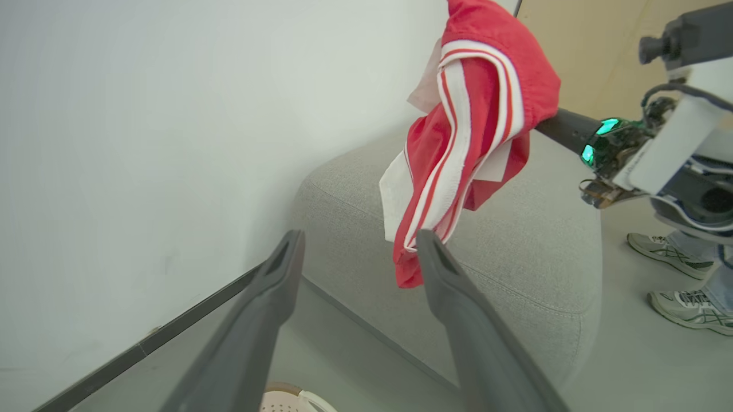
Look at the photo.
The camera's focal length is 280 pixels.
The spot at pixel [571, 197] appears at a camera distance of 21 in.
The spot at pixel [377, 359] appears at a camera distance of 23 in.
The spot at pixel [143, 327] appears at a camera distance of 20 in.
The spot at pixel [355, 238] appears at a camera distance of 19 in.
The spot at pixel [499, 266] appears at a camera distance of 15 in.
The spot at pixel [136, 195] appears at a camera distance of 16 in.
